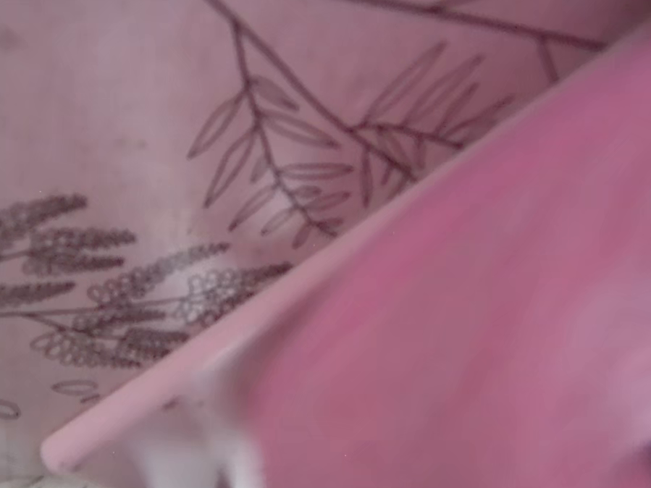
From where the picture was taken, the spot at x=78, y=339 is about 0.055 metres away.
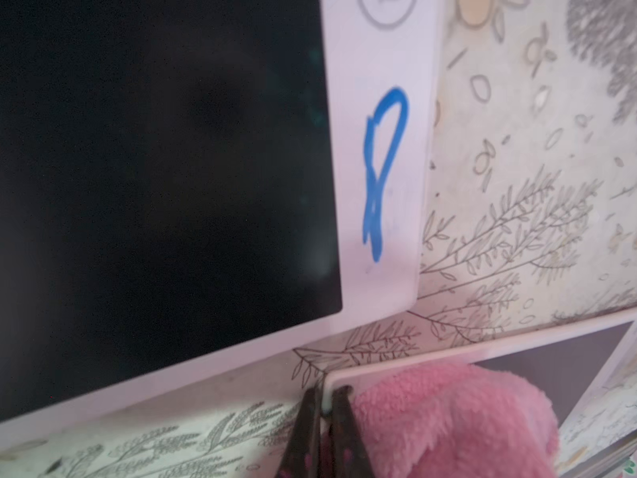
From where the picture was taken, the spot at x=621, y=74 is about 0.077 metres away.
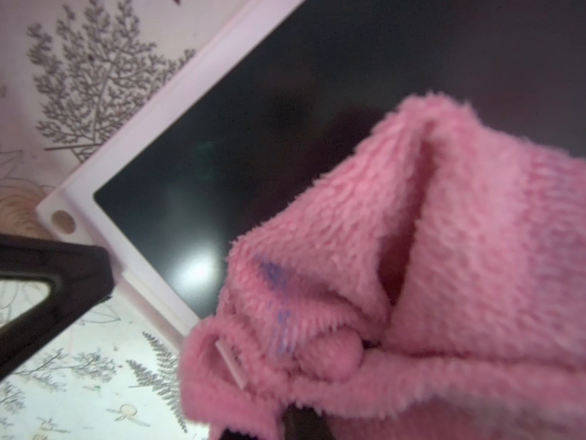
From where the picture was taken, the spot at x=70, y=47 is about 0.074 metres away.
